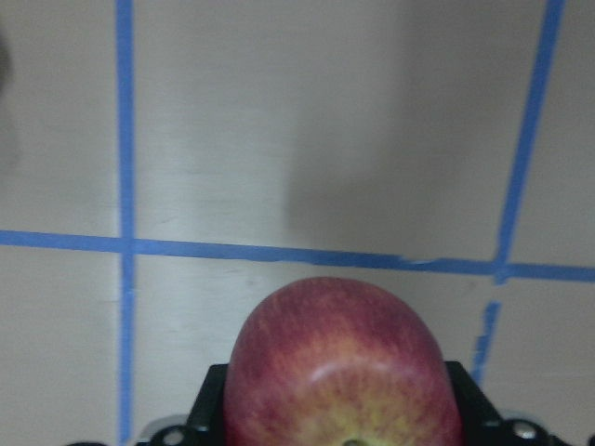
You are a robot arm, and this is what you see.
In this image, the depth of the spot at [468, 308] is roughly 28.1 cm.
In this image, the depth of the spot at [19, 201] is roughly 26.9 cm.
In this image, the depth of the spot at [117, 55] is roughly 24.6 cm.
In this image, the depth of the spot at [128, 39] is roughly 24.3 cm.
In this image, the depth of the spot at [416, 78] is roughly 24.6 cm.
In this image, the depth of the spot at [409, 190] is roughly 26.2 cm.
